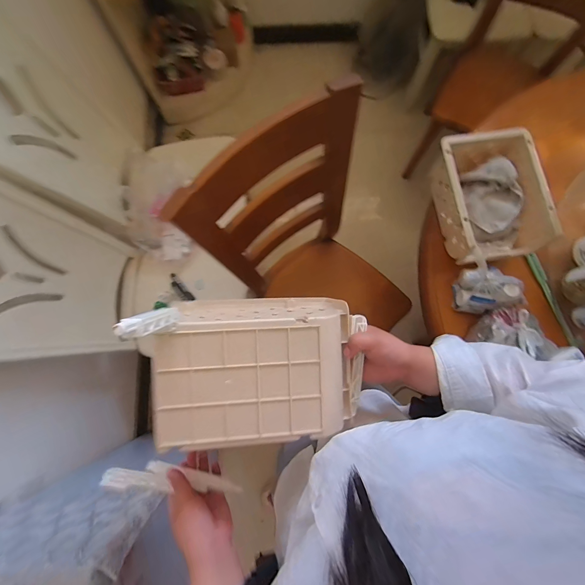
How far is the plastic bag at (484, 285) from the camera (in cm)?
66.6
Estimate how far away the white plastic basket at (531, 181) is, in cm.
68.1
